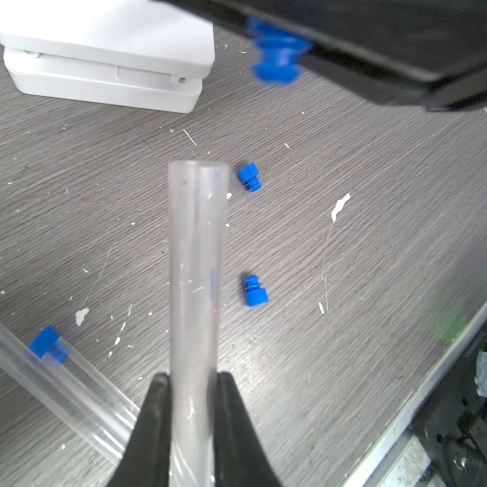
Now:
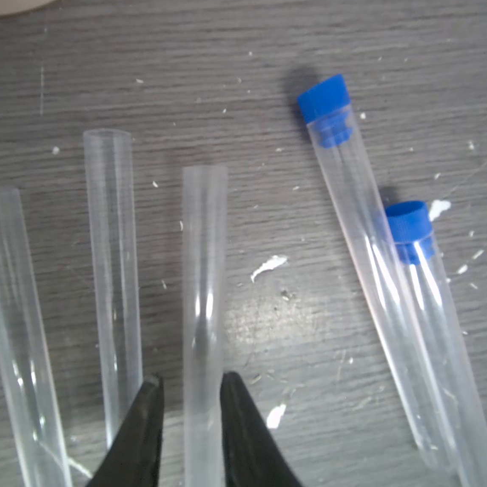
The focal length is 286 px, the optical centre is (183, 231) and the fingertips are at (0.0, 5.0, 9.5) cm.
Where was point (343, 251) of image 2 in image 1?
[17, 382]
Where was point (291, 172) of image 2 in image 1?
out of view
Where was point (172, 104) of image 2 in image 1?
out of view
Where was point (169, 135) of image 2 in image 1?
out of view
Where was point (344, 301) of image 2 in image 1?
[37, 410]
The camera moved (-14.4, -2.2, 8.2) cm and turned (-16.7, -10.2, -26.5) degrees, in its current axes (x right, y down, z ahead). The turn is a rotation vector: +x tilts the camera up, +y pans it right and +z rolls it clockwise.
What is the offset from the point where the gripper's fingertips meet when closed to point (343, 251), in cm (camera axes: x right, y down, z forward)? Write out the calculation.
Match in image 1: (17, 382)
Lens distortion: small
With the camera's turn undone = (17, 382) rotated by (16.7, 10.2, 26.5) degrees = (62, 218)
Disparity in x = 62 - 343 = -281 px
Pixels from centre = 62 - 183 = -121 px
Depth = (focal length * move right - pixels from centre * move ahead) / disparity = (286 * (-14.4) - (-121) * 8.2) / (-281) = (-4118.4 - (-992.2)) / (-281) = -3126.2 / (-281) = 11.1 cm
Right of the camera = (x - centre x) * depth / focal length = (343 - 183) * 11.1 / 286 = 6.2 cm
Down from the camera = (y - centre y) * depth / focal length = (251 - 231) * 11.1 / 286 = 0.8 cm
Offset = (right, down, depth) - fingertips = (6.2, 0.8, 11.1) - (0.0, 5.0, 9.5) = (6.2, -4.2, 1.6) cm
Would the fingertips close on that exact spot? no
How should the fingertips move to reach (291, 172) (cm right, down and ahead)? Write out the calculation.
Match in image 1: out of view, so can't triangulate
Estimated depth: about 11.1 cm
Right of the camera: about 4.2 cm
Down from the camera: about -2.1 cm
Offset = (right, down, depth) - fingertips = (4.2, -2.1, 11.1) - (0.0, 5.0, 9.5) = (4.2, -7.1, 1.6) cm
Would the fingertips close on that exact spot? no
